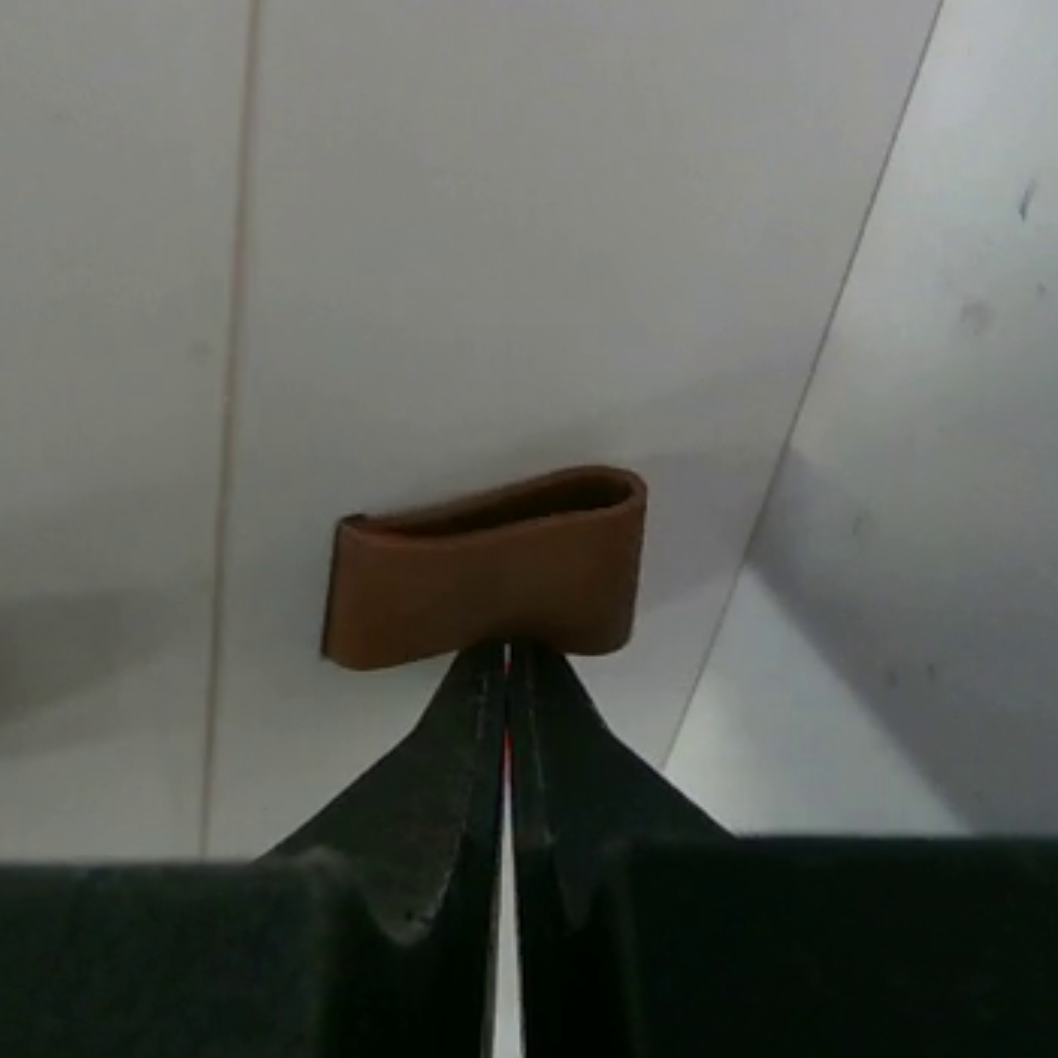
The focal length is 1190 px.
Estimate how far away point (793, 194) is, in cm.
13.2
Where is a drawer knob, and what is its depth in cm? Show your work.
Position in the image: (482, 566)
Edge pixels: (332, 577), (639, 557)
Size in the image = √((639 - 332)² + (577 - 557)²) = 308 px
Physical size ≈ 3.6 cm
Depth = focal length · physical size / size in the image = 1190 · 3.6 / 308 = 13.9 cm
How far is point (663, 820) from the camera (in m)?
0.087
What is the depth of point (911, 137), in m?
0.132
